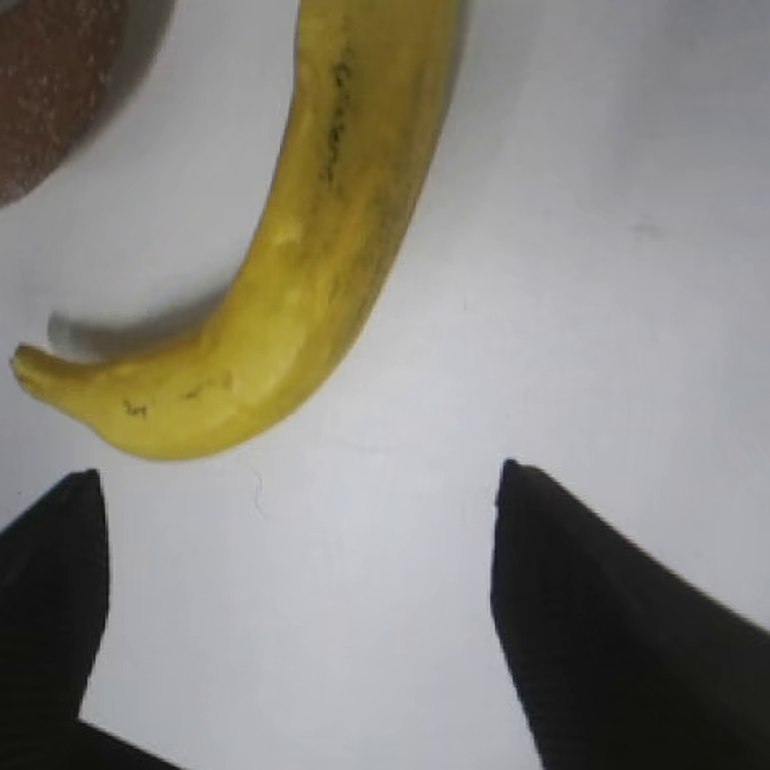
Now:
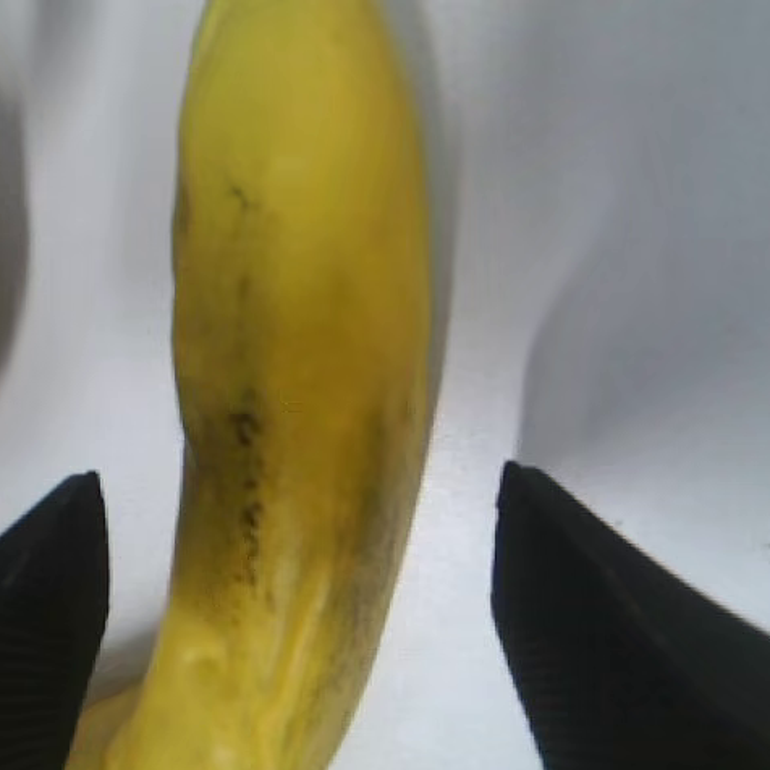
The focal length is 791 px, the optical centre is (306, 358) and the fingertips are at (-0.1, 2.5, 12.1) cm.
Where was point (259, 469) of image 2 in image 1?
[346, 101]
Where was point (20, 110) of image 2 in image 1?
out of view
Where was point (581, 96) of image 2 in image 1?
out of view
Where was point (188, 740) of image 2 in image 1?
[268, 296]
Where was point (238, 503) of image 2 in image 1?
[329, 125]
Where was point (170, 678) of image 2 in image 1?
[263, 257]
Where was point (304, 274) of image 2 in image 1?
out of view
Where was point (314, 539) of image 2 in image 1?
[371, 151]
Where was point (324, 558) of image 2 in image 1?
[374, 166]
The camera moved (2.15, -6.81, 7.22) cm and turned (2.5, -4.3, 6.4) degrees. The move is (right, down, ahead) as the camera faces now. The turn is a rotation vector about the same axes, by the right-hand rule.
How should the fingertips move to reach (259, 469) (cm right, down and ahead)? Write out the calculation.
In image 1: (346, 101)
Lens distortion: small
Corrected for the turn = (346, 101) rotated by (-2.5, 4.3, -6.4) degrees = (378, 131)
Shift in y = 131 - 469 = -338 px
Pixels from centre = 131 - 358 = -227 px
Depth = (focal length * move down - pixels from centre * move ahead) / shift = (791 * (-6.81) - (-227) * 7.22) / (-338) = (-5386.71 - (-1638.94)) / (-338) = -3747.77 / (-338) = 11.1 cm
Right of the camera = (x - centre x) * depth / focal length = (259 - 306) * 11.1 / 791 = -0.7 cm
Down from the camera = (y - centre y) * depth / focal length = (469 - 358) * 11.1 / 791 = 1.6 cm
From the fingertips = (right, down, depth) - fingertips = (-0.7, 1.6, 11.1) - (-0.1, 2.5, 12.1) = (-0.6, -0.9, -1.0) cm
Would closing now pinch that exact spot? maybe
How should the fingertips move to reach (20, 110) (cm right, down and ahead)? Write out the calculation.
In image 1: out of view, so can't triangulate
Estimated depth: about 13.6 cm
Right of the camera = (x - centre x) * depth / focal length = (20 - 306) * 13.6 / 791 = -4.9 cm
Down from the camera = (y - centre y) * depth / focal length = (110 - 358) * 13.6 / 791 = -4.3 cm
From the fingertips = (right, down, depth) - fingertips = (-4.9, -4.3, 13.6) - (-0.1, 2.5, 12.1) = (-4.8, -6.8, 1.5) cm
Would closing now pinch that exact spot? no
